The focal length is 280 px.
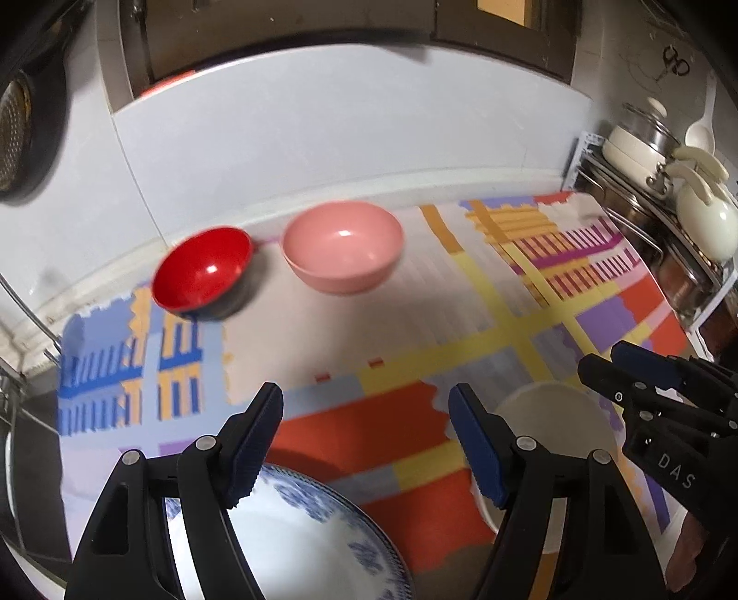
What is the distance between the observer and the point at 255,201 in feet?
1.047

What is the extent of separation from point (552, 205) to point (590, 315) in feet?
0.871

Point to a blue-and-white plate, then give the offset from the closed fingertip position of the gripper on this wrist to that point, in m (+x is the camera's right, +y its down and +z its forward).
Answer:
(300, 531), offset (-0.046, 0.119, 0.023)

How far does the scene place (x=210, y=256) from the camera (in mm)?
291

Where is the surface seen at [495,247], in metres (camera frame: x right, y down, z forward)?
(0.177, -0.090, 0.351)

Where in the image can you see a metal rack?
[667,218]

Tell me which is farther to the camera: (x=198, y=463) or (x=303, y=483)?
(x=303, y=483)

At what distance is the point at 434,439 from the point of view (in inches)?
8.24

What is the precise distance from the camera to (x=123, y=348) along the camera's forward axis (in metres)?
0.259

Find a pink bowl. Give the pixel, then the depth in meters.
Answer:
(344, 245), 0.324 meters

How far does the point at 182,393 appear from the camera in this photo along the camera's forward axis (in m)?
0.232

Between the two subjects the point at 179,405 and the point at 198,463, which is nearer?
the point at 198,463

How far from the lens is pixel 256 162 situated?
28.0cm

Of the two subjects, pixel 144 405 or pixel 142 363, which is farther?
pixel 142 363

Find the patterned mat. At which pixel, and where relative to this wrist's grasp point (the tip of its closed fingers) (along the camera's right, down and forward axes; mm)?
(415, 323), offset (50, -25, 148)

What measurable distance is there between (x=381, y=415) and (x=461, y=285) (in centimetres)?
17.1

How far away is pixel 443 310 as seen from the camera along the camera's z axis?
28.8 centimetres

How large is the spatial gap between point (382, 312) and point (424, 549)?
224mm

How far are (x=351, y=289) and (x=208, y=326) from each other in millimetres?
166

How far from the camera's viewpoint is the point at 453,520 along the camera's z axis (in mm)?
167

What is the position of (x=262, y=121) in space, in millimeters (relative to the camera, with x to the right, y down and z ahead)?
(-113, -211, 243)
